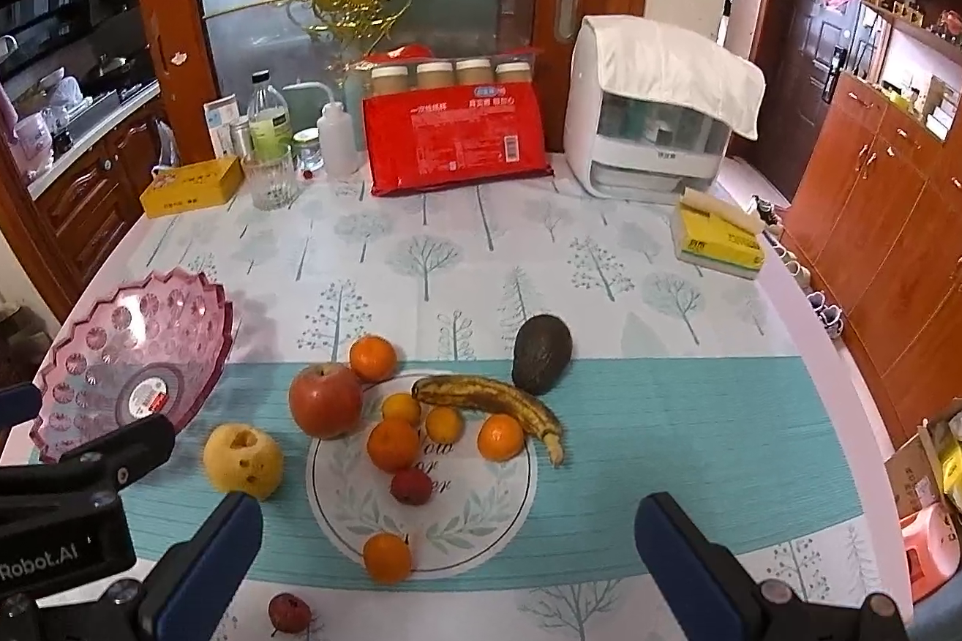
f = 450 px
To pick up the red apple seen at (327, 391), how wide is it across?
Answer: 6.5 cm.
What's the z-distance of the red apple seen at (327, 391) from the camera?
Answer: 36.8 cm.
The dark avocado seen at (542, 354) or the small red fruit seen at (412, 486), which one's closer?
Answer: The small red fruit.
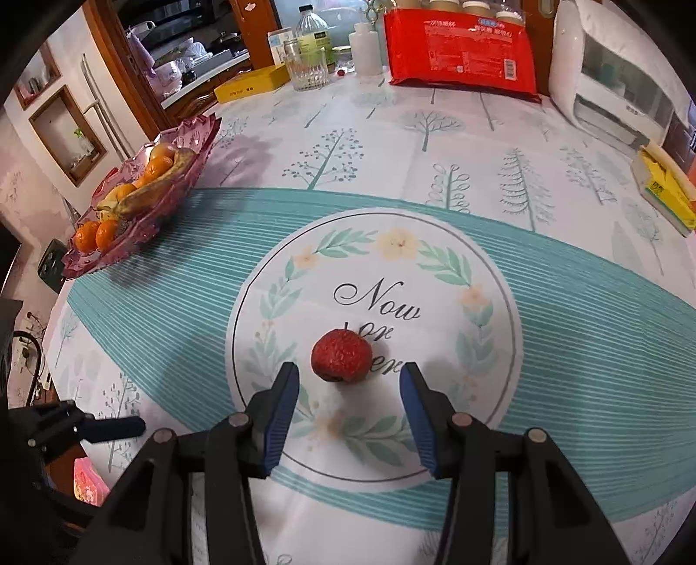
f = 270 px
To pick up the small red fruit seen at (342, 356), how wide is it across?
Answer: 3.2 cm.
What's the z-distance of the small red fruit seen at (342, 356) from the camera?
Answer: 13.4 cm.
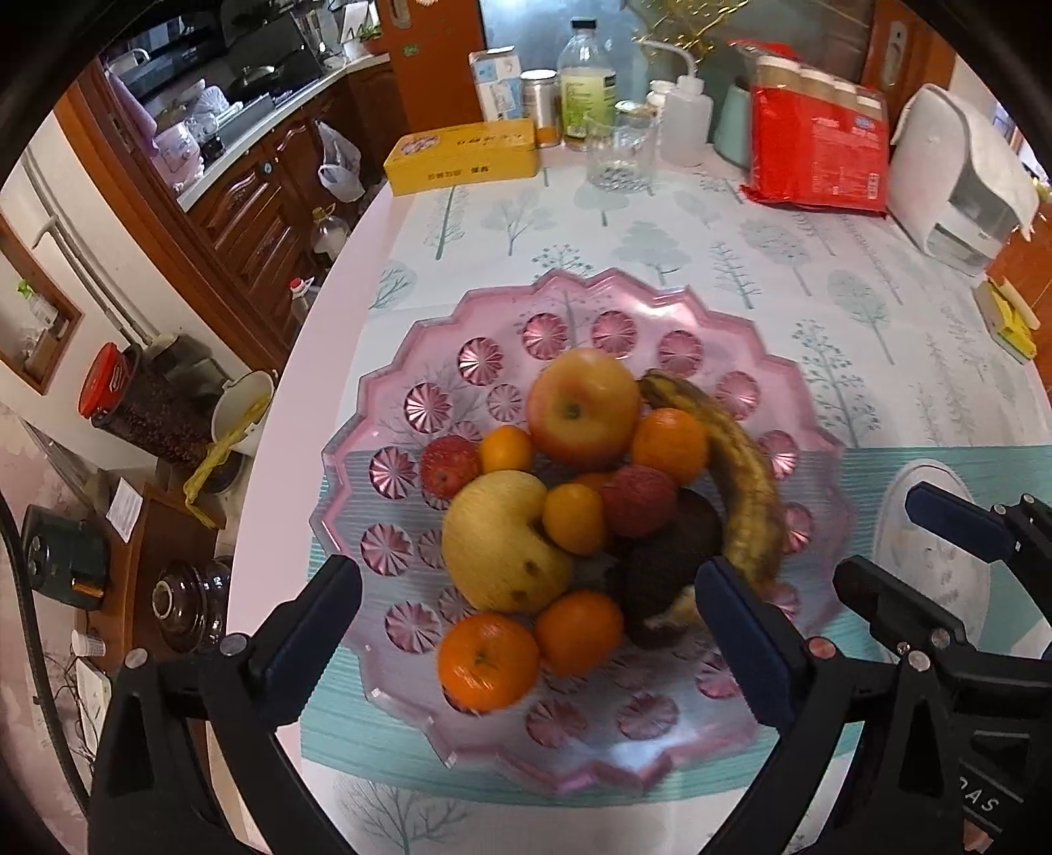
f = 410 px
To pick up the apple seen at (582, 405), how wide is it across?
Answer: 5.8 cm.
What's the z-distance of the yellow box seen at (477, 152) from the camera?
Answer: 37.2 cm.
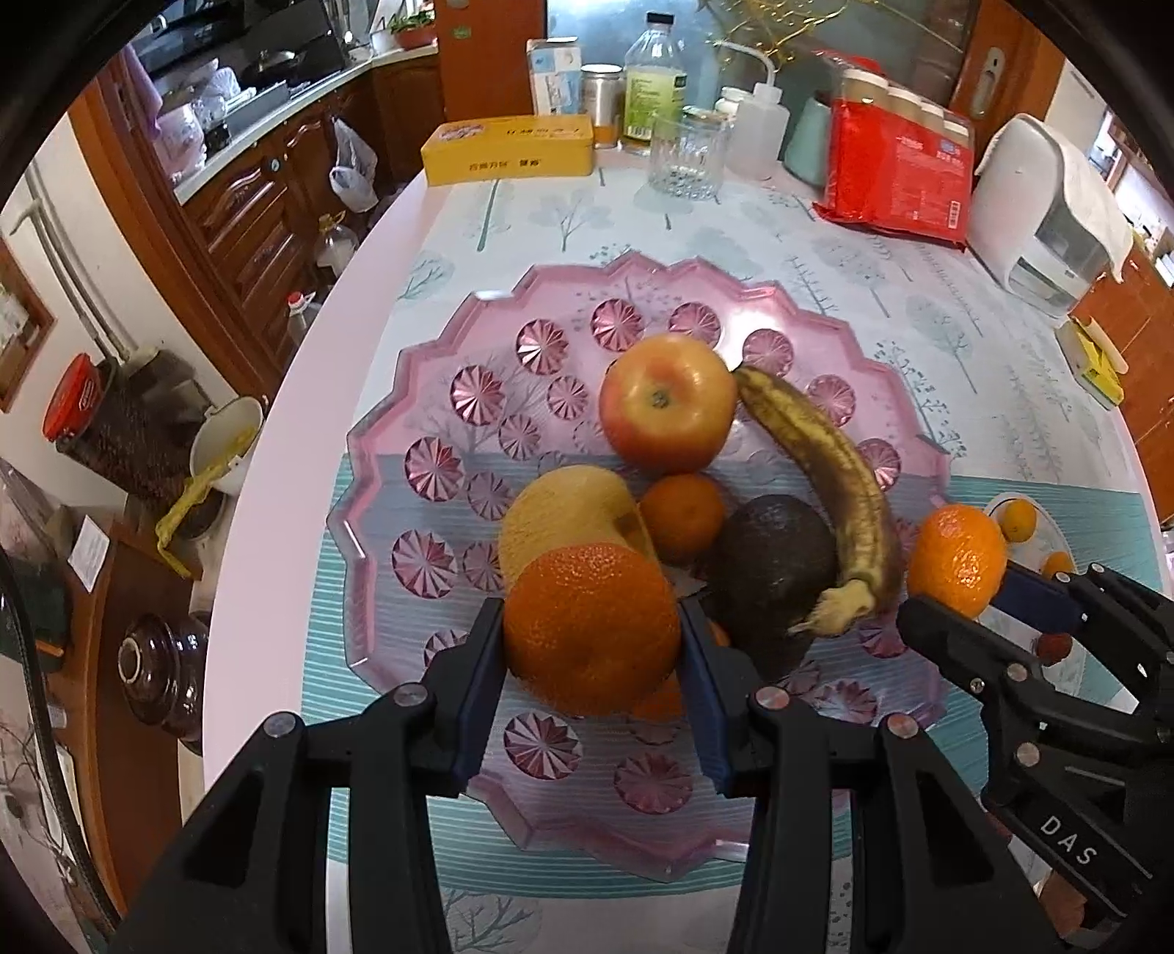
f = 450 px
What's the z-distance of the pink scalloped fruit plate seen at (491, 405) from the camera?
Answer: 21.1 cm.
